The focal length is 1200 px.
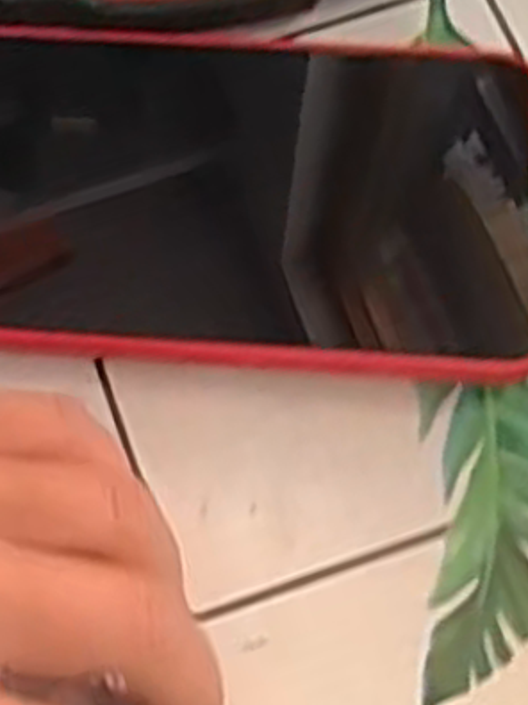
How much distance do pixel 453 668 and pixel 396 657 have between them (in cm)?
1.1

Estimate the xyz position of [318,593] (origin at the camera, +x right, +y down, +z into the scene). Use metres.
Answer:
(0.010, 0.048, 0.251)

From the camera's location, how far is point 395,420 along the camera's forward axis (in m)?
0.262

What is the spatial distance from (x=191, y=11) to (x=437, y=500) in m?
0.120

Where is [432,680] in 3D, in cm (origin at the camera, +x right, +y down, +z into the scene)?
(3.2, 6.4, 24.9)

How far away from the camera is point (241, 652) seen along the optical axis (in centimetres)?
24.7

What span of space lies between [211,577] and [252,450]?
0.028m

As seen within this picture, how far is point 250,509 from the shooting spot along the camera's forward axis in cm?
25.5

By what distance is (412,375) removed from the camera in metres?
0.255

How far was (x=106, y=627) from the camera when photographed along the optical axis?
0.197 m

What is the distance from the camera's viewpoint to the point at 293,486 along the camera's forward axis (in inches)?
10.11

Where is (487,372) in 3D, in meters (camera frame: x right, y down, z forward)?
(0.045, 0.003, 0.253)

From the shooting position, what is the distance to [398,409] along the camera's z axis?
263mm

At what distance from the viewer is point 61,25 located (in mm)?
267

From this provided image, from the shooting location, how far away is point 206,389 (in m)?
0.261
